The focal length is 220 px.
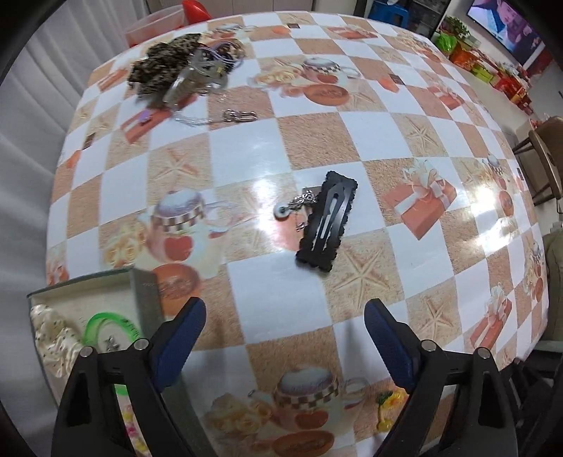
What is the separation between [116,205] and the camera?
0.545 feet

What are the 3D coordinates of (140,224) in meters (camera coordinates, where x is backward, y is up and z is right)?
(-0.163, 0.014, -0.127)

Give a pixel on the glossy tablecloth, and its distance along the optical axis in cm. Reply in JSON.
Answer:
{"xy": [246, 148], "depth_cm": 18.0}

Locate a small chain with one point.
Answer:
(298, 203)

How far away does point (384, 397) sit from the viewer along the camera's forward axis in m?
0.13

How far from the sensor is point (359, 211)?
17.1 centimetres

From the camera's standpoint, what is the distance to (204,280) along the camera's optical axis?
0.16m

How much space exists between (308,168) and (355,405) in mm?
207

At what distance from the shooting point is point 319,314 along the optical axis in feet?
0.50

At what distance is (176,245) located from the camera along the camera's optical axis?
16.1 cm

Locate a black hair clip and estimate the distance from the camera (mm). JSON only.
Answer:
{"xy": [328, 220], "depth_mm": 162}

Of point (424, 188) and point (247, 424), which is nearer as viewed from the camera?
point (247, 424)

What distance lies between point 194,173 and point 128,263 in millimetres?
100

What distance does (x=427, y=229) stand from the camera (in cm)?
17.1

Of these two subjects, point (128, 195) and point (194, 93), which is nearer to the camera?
point (128, 195)

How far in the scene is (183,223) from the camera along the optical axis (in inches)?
6.48

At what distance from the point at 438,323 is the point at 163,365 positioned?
210mm

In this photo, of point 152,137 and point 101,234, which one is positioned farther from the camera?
point 152,137

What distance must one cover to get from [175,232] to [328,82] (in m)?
0.23

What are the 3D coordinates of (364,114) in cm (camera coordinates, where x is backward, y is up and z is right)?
(-19.5, 13.6, 8.8)
